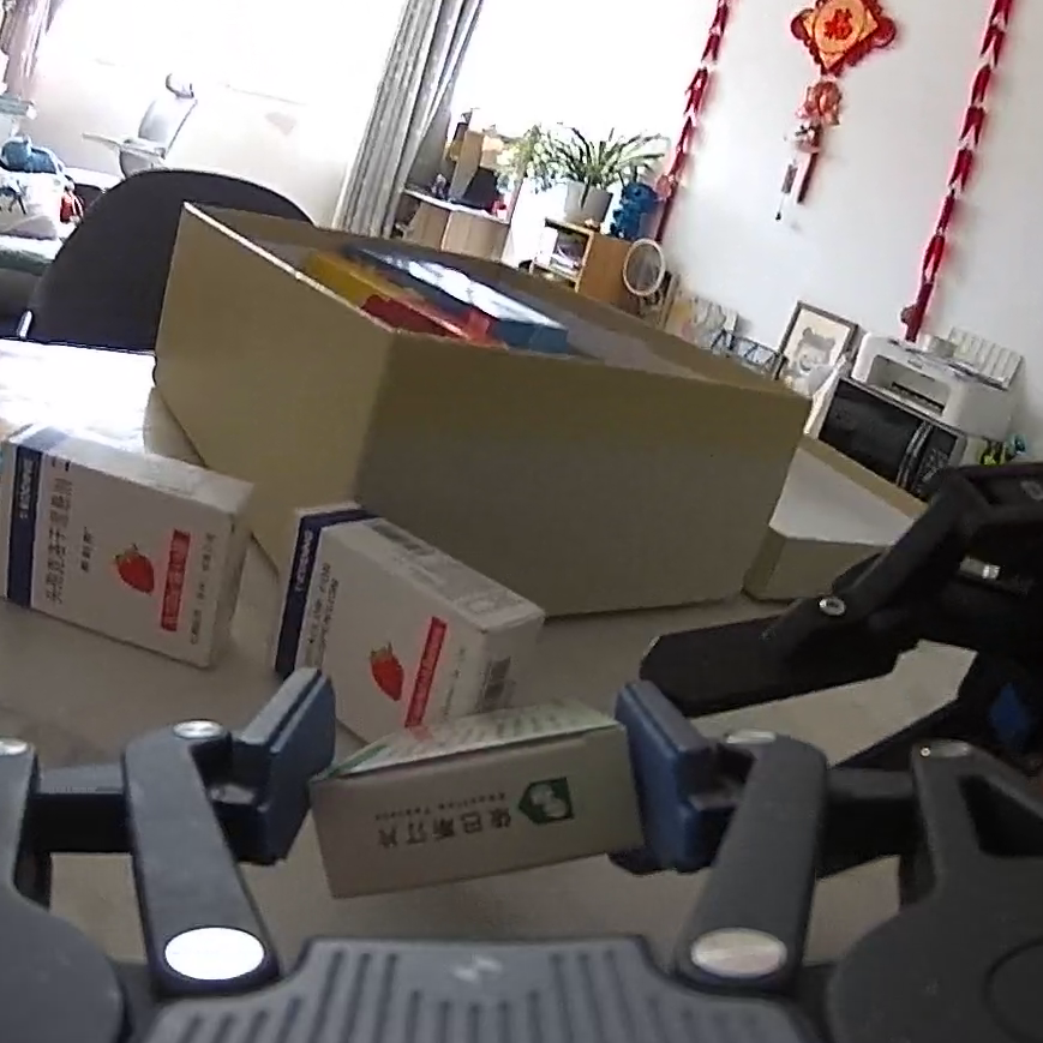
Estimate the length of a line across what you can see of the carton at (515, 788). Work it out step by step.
Physical span ~ 4.9 cm
Edges: (316, 824), (629, 768)
Apparent span = sqrt((629 - 316)**2 + (824 - 768)**2) = 318 px
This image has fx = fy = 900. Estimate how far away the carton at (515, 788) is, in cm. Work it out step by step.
Depth = focal length * physical span / apparent span = 900 * 4.9 / 318 = 13.9 cm
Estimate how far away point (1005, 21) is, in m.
2.123
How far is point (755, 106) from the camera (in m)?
3.081
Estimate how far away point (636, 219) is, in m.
3.543
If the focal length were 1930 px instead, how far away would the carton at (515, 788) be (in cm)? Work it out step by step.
Depth = focal length * physical span / apparent span = 1930 * 4.9 / 318 = 29.7 cm
